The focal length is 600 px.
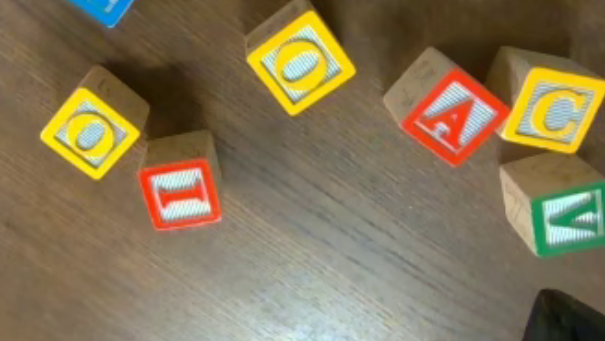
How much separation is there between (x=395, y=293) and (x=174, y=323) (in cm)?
11.3

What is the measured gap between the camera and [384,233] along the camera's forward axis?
0.30 meters

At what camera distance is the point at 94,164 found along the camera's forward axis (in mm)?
234

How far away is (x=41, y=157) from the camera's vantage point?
10.32 inches

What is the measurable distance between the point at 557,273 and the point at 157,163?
0.653 feet

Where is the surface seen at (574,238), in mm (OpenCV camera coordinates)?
(108, 27, 268)

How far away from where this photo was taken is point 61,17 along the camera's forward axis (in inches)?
9.23

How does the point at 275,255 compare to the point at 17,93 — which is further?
the point at 275,255

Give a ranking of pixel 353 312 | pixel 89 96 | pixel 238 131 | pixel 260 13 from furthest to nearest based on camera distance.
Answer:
pixel 353 312 > pixel 238 131 > pixel 260 13 > pixel 89 96

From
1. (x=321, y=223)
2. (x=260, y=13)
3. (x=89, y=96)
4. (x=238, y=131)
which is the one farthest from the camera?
(x=321, y=223)

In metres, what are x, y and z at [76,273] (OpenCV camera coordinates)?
(-0.114, 0.053, 0.292)

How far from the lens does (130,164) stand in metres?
0.27

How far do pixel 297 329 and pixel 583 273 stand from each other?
0.453ft

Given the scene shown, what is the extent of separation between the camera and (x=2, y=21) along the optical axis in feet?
0.76

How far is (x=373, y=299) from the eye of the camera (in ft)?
1.03

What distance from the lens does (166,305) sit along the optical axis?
0.30 metres

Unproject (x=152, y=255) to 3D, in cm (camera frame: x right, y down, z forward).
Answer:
(-7.4, 4.2, 29.1)

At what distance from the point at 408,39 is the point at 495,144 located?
6.3cm

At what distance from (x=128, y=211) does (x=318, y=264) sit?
9.6 cm

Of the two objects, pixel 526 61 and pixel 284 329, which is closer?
pixel 526 61

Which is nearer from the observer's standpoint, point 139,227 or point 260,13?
point 260,13

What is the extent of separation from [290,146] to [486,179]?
0.291 ft

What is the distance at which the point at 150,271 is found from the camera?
296 mm
